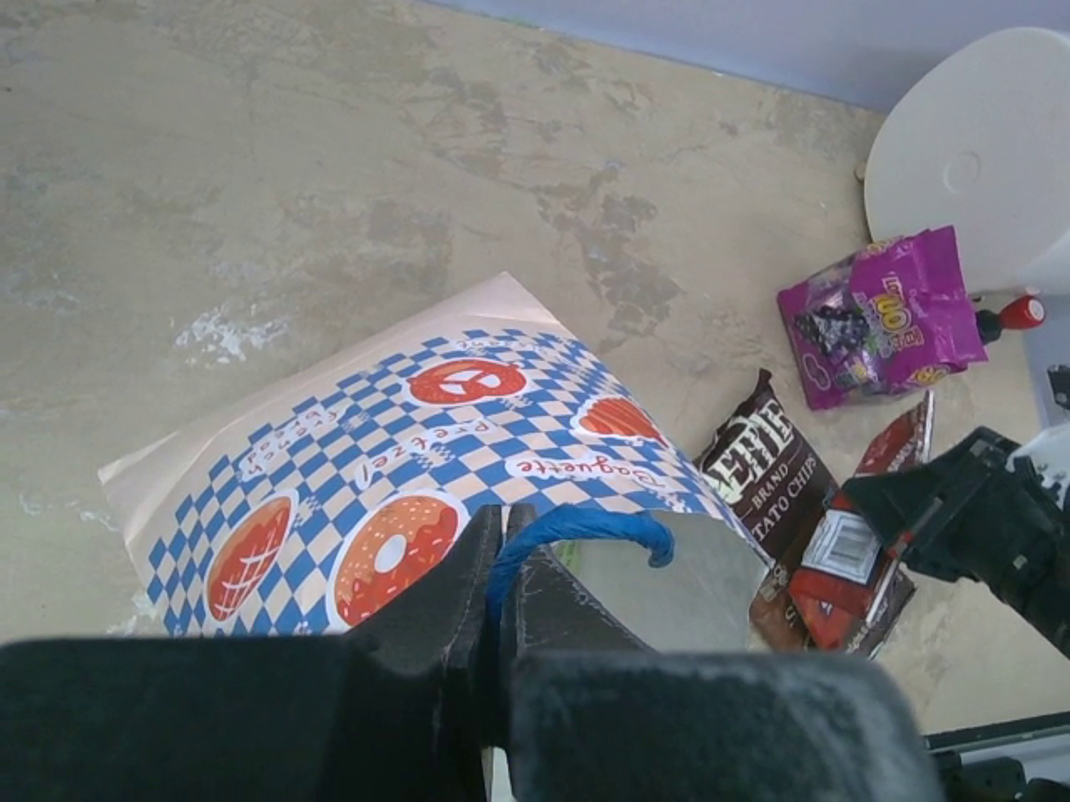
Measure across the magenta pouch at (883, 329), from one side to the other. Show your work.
Actual span ≈ 13.2 cm
Opposite edges: (861, 251), (903, 394)
Span in pixels = √((903 - 861)² + (394 - 251)²) = 149 px
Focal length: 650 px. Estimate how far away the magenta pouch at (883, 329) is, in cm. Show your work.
Distance from the camera = focal length · actual span / span in pixels = 650 · 13.2 / 149 = 57.6 cm
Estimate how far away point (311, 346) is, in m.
0.509
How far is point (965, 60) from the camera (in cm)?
60.1
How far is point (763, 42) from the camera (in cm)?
69.6
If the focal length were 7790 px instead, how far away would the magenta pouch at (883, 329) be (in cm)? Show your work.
Distance from the camera = focal length · actual span / span in pixels = 7790 · 13.2 / 149 = 690.1 cm
